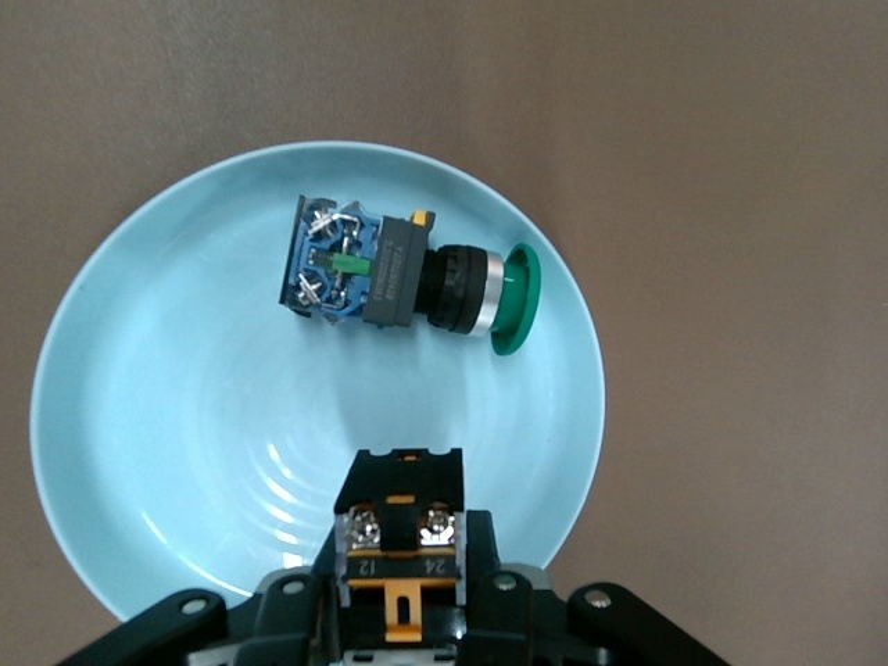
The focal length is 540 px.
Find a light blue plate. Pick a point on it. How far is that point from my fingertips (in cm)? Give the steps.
Where the fingertips would meet: pixel (414, 542), depth ≈ 16.4 cm
Light blue plate: pixel (201, 415), depth ≈ 18.1 cm
Forward = object depth - fingertip depth = 18.1 - 16.4 = 1.7 cm
Right of the fingertips ≈ -7.3 cm
Down from the fingertips ≈ -3.6 cm
Total distance = sqrt(forward^2 + right^2 + down^2) = sqrt(1.7^2 + (-7.3)^2 + (-3.6)^2) = 8.3 cm
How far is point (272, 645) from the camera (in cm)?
9.0
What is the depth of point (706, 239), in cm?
22.1
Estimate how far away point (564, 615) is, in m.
0.11
